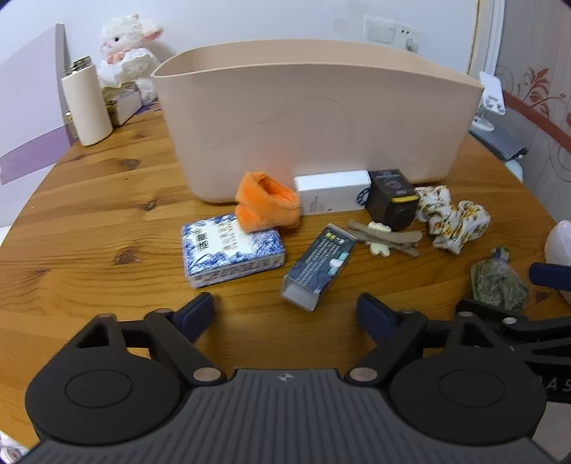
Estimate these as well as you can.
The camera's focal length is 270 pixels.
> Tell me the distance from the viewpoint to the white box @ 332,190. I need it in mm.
201 millimeters
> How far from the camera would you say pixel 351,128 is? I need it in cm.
17.8 centimeters
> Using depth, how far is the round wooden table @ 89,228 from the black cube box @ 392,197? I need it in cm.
27.8 centimeters
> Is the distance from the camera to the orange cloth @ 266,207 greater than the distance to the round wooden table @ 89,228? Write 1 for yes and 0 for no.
0
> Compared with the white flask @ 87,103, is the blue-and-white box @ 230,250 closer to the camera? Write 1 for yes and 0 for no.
1
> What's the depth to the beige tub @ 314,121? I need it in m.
0.170 meters
